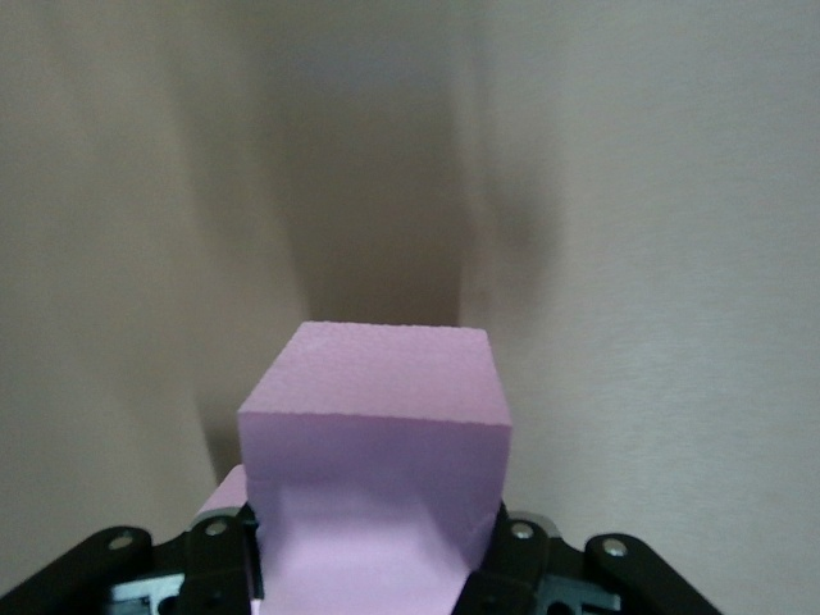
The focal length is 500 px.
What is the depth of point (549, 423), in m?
0.20
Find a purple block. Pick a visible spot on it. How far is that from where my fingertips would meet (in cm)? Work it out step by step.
Where the fingertips would meet: pixel (382, 500), depth ≈ 16.4 cm
Purple block: pixel (374, 428), depth ≈ 10.3 cm
Ahead = object depth − fingertip depth = 10.3 − 16.4 = -6.1 cm
Right of the fingertips ≈ 0.2 cm
Down from the fingertips ≈ -3.8 cm
Straight-line distance = √(ahead² + right² + down²) = √((-6.1)² + 0.2² + (-3.8)²) = 7.2 cm
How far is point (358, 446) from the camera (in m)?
0.10
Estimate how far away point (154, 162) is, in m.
0.21
